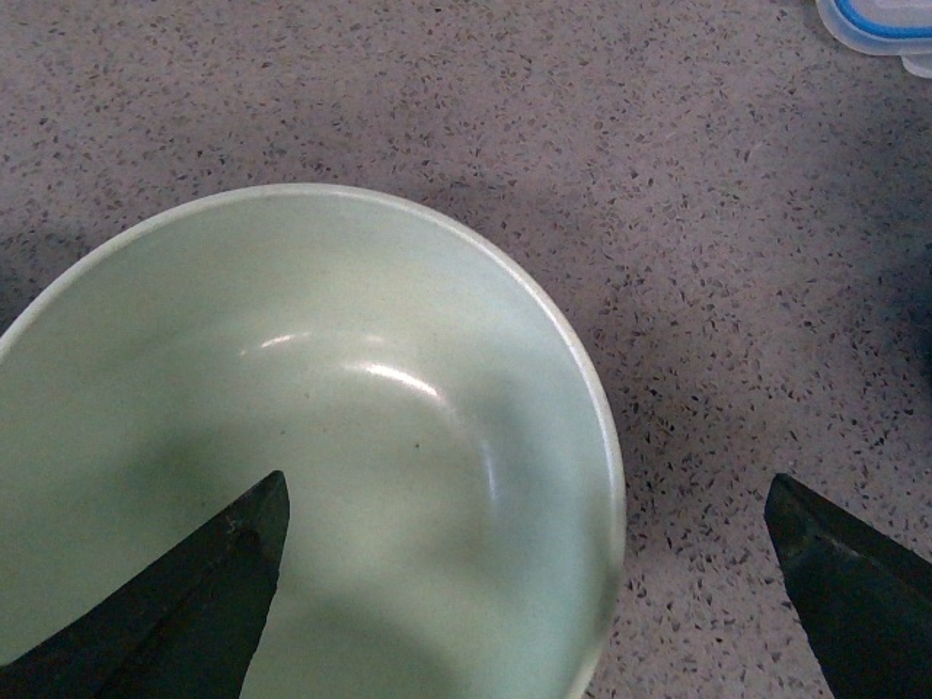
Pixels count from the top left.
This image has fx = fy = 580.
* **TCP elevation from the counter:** 60 millimetres.
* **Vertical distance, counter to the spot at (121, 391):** 27 millimetres.
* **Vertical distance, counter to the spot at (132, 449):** 16 millimetres.
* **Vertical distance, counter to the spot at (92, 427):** 32 millimetres.
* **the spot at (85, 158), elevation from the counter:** 0 millimetres.
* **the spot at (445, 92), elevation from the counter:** 0 millimetres.
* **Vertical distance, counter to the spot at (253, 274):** 34 millimetres.
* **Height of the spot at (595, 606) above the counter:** 46 millimetres.
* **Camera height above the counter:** 162 millimetres.
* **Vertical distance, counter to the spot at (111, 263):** 55 millimetres.
